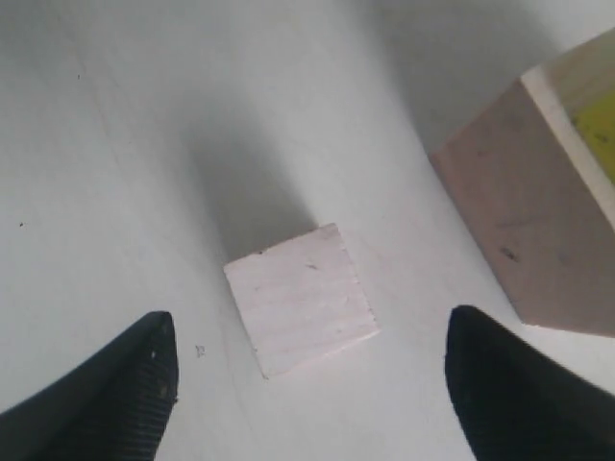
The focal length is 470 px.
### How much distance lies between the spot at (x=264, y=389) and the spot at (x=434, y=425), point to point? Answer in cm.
Looks like 6.8 cm.

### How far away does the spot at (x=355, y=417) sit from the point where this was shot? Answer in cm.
Somewhere near 18.8 cm.

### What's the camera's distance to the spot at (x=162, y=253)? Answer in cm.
Depth: 19.7 cm.

